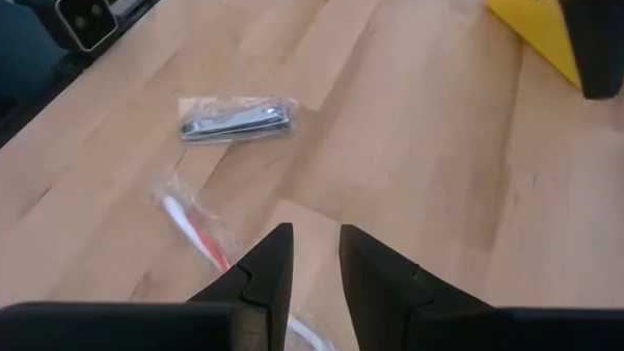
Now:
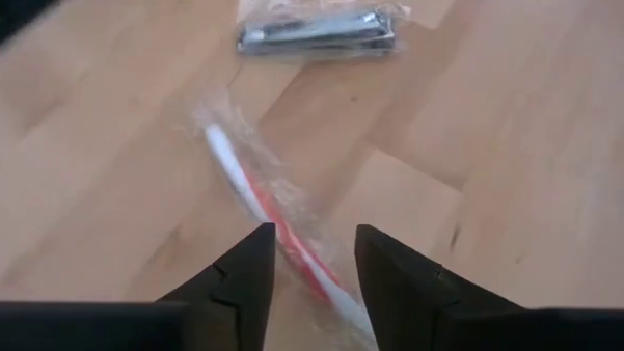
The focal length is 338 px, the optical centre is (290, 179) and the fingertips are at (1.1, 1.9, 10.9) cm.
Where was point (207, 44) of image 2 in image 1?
[158, 136]
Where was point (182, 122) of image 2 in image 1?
[145, 195]
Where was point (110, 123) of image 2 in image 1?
[91, 200]
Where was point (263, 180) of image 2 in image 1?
[206, 230]
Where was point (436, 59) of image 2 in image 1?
[320, 133]
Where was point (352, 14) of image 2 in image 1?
[259, 107]
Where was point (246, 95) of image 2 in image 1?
[190, 170]
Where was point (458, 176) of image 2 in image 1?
[338, 211]
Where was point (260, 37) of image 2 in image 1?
[196, 129]
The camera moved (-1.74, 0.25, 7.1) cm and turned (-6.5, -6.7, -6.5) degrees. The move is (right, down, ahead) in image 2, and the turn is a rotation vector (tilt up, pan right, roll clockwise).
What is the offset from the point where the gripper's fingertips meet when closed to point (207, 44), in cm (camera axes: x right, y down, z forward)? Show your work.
Same point in image 1: (158, 136)
Lens distortion: small
With the camera's turn undone = (158, 136) rotated by (6.5, 6.7, 6.5) degrees = (207, 86)
Parallax in y = 86 − 44 = 42 px
Pixels from centre = 86 − 179 = -93 px
Depth = (focal length × move down − pixels from centre × move ahead) ÷ parallax = (338 × 0.25 − (-93) × 7.1) ÷ 42 = (84.5 − (-660.3)) ÷ 42 = 744.8 ÷ 42 = 17.7 cm
Right of the camera = (x − centre x) × depth ÷ focal length = (207 − 290) × 17.7 ÷ 338 = -4.3 cm
Down from the camera = (y − centre y) × depth ÷ focal length = (44 − 179) × 17.7 ÷ 338 = -7.1 cm
From the fingertips = (right, down, depth) − fingertips = (-4.3, -7.1, 17.7) − (1.1, 1.9, 10.9) = (-5.4, -9.0, 6.8) cm
Between the fingers? no
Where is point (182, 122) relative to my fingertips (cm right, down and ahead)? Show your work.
Same point in image 1: (145, 195)
Lens distortion: small
With the camera's turn undone = (145, 195) rotated by (6.5, 6.7, 6.5) degrees = (191, 143)
Parallax in y = 143 − 122 = 21 px
Pixels from centre = 143 − 179 = -36 px
Depth = (focal length × move down − pixels from centre × move ahead) ÷ parallax = (338 × 0.25 − (-36) × 7.1) ÷ 21 = (84.5 − (-255.6)) ÷ 21 = 340.1 ÷ 21 = 16.2 cm
Right of the camera = (x − centre x) × depth ÷ focal length = (182 − 290) × 16.2 ÷ 338 = -5.2 cm
Down from the camera = (y − centre y) × depth ÷ focal length = (122 − 179) × 16.2 ÷ 338 = -2.7 cm
From the fingertips = (right, down, depth) − fingertips = (-5.2, -2.7, 16.2) − (1.1, 1.9, 10.9) = (-6.3, -4.6, 5.3) cm
Between the fingers? no
